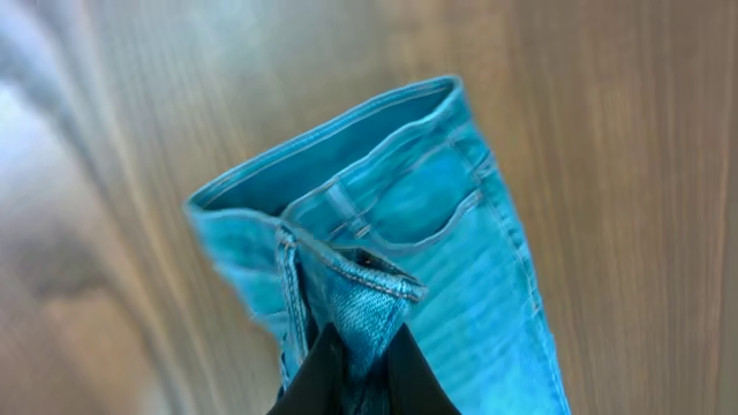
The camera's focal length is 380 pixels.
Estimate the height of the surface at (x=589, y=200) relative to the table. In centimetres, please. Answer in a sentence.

It's 0.0 cm up.

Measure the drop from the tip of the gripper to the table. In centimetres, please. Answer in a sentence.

I'd estimate 18.8 cm.

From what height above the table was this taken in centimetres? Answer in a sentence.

The camera is at 26.9 cm.

